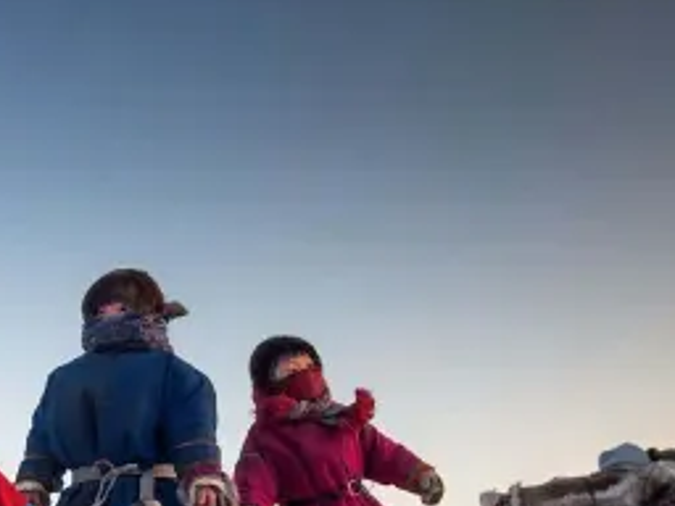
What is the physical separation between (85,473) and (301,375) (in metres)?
1.56

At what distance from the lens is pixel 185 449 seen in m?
4.60

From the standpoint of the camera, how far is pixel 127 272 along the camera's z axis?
508 centimetres

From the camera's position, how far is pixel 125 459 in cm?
468

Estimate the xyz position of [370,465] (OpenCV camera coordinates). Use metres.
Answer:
(0.19, 1.28, 5.83)

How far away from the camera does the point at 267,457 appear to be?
18.2 ft

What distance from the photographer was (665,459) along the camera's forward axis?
1157 centimetres

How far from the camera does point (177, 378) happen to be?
187 inches

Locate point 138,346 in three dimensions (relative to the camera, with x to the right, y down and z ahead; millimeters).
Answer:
(-1019, 478, 4893)

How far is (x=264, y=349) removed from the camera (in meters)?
5.96

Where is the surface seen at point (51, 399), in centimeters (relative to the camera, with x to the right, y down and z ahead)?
(-148, 75, 486)

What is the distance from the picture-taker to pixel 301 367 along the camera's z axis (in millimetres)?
5842

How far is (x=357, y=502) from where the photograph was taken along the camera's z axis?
18.0 feet
